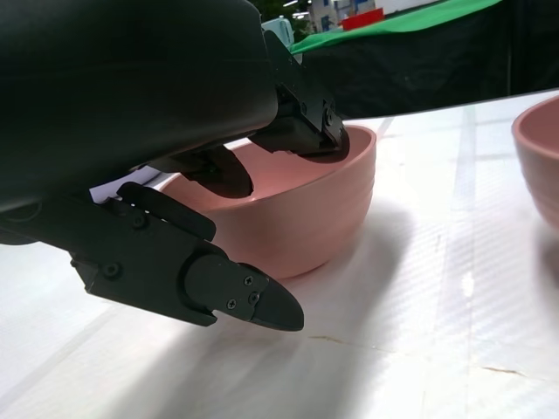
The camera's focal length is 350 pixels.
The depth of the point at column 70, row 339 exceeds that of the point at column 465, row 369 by 3.2 in.
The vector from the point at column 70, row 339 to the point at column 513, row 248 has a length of 9.3 in.
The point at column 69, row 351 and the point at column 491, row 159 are 11.7 in apart.
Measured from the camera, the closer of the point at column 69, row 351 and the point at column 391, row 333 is the point at column 391, row 333.
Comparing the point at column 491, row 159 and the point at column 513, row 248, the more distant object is the point at column 491, row 159.
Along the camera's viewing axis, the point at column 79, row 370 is 6.6 in out.
